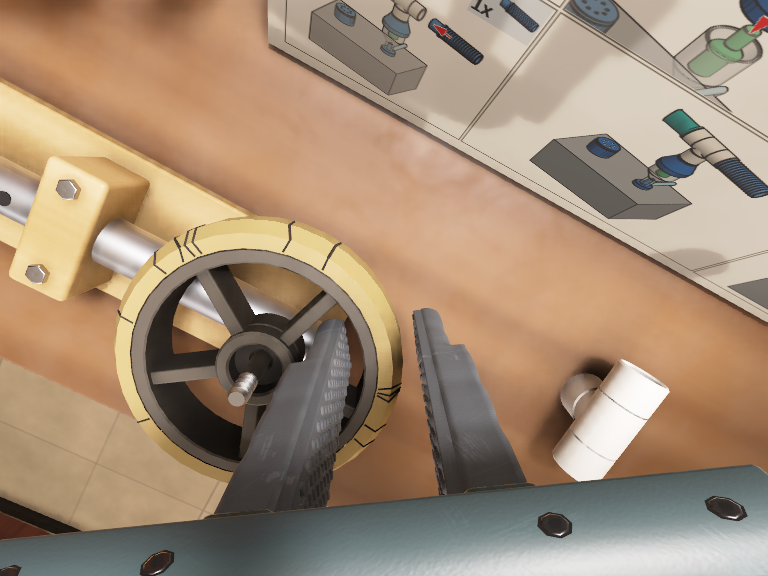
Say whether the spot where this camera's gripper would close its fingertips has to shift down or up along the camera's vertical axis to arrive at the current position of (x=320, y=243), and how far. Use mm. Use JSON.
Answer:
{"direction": "up", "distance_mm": 41}

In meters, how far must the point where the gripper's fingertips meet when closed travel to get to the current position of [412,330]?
0.07

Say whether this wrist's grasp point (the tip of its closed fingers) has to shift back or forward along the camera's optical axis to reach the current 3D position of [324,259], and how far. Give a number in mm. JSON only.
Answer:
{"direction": "back", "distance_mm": 28}

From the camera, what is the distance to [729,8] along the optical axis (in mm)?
134

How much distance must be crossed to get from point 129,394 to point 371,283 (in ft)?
0.37

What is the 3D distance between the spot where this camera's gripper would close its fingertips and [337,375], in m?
0.04

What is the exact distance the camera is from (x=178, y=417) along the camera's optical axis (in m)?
0.20

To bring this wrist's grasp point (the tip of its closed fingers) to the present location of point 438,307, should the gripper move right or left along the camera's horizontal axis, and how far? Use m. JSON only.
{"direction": "right", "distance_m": 0.034}

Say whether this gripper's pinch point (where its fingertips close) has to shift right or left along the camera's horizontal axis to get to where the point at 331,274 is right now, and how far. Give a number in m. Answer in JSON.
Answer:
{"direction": "left", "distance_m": 0.020}

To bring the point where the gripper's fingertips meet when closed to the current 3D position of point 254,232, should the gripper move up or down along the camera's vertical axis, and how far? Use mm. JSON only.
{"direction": "up", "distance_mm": 45}

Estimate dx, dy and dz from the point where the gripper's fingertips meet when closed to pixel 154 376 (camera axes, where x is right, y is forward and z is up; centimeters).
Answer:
(-9.7, -1.2, -1.5)

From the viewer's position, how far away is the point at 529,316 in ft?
0.90

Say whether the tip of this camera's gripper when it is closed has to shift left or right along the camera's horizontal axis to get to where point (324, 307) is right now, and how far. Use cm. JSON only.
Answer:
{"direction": "left", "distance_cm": 2.3}

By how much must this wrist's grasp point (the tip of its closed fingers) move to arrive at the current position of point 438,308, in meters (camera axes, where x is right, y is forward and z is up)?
(0.034, 0.067, 0.011)

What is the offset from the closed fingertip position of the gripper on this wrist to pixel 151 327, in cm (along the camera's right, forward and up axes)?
(-9.5, -1.9, 0.7)

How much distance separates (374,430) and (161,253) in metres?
0.12

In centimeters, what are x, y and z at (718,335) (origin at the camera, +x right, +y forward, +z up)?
(20.5, 27.9, -2.9)

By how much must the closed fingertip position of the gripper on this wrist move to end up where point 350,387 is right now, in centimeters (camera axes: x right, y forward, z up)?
(-1.5, 0.7, -2.4)

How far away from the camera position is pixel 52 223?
207mm

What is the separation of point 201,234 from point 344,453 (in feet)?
0.36
